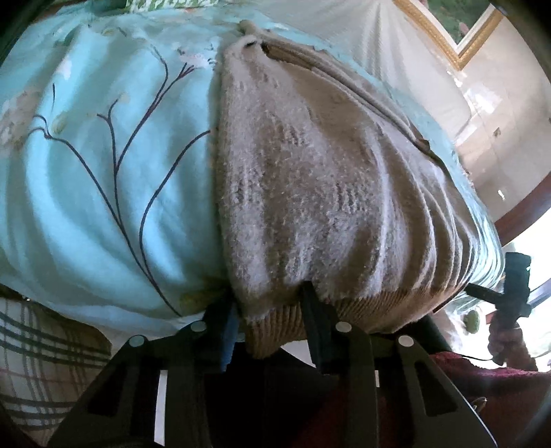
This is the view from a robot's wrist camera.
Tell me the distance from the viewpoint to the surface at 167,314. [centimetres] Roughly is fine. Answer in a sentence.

Relative to the camera, the surface at 167,314 sits at a depth of 10 cm.

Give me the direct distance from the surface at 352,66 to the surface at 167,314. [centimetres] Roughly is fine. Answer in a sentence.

The actual distance between the surface at 352,66 and the surface at 167,314 is close to 71 cm.

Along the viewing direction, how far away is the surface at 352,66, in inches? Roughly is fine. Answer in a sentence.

Looking through the camera, the surface at 352,66 is about 18 in away.

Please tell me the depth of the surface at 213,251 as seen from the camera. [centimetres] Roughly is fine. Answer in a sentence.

The surface at 213,251 appears at a camera distance of 10 cm.

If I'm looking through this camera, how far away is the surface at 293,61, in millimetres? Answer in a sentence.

The distance from the camera to the surface at 293,61 is 213 mm.

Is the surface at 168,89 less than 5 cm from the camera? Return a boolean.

False

